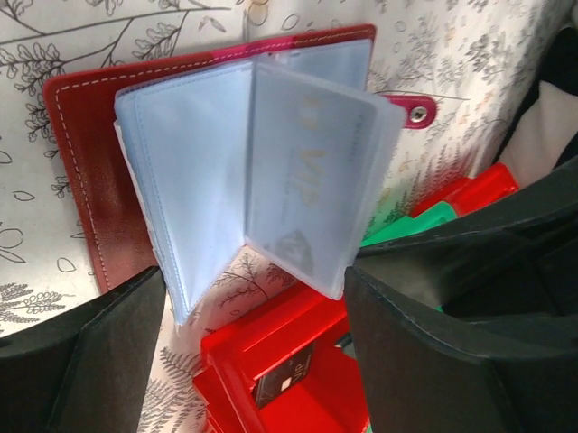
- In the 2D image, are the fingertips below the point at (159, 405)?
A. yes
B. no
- B
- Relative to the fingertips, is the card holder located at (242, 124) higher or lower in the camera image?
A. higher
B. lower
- A
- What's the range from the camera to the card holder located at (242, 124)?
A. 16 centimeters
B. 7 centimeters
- A
